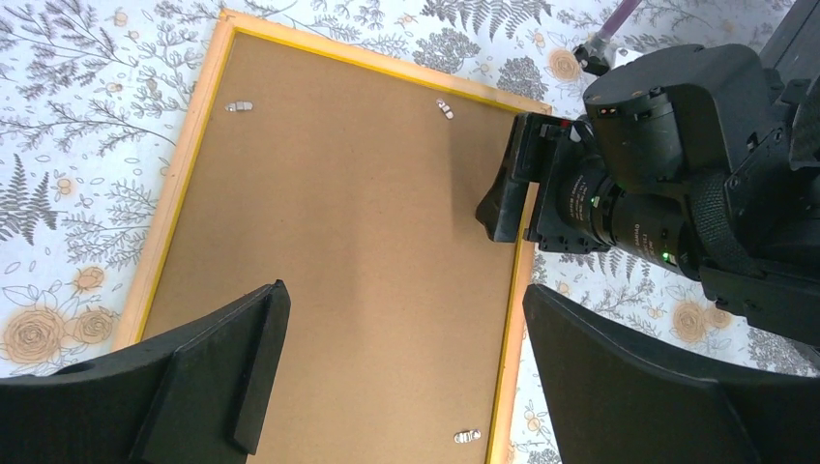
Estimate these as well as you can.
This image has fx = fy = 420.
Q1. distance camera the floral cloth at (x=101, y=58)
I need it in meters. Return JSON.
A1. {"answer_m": 0.368}

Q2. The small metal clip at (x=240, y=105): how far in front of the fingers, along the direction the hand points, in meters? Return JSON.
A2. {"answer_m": 0.259}

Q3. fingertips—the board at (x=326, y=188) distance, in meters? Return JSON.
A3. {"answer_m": 0.260}

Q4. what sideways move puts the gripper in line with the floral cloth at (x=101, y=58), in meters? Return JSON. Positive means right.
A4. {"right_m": -0.276}

